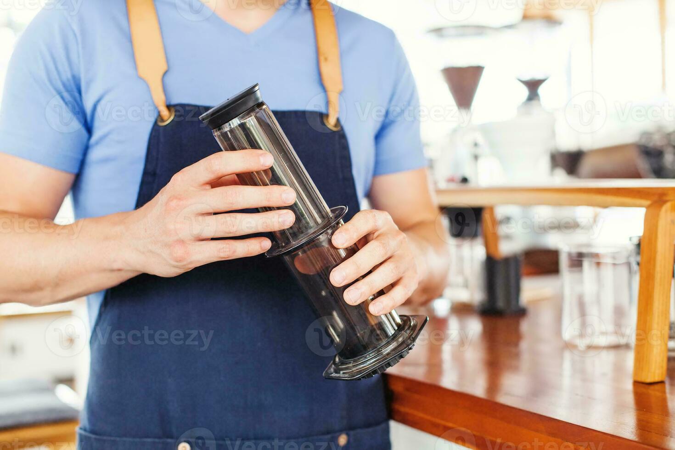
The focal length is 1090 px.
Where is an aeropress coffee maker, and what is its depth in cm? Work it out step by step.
Location: (312, 244)
Opposite edges: (231, 98), (383, 369)
Size in pixels = √((383 − 231)² + (369 − 98)²) = 311 px
True size ≈ 26.0 cm
Depth = focal length × true size ÷ size in pixels = 1090 × 26.0 ÷ 311 = 91.1 cm
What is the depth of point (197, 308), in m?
1.053
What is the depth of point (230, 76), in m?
1.086
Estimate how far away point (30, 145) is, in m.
1.004
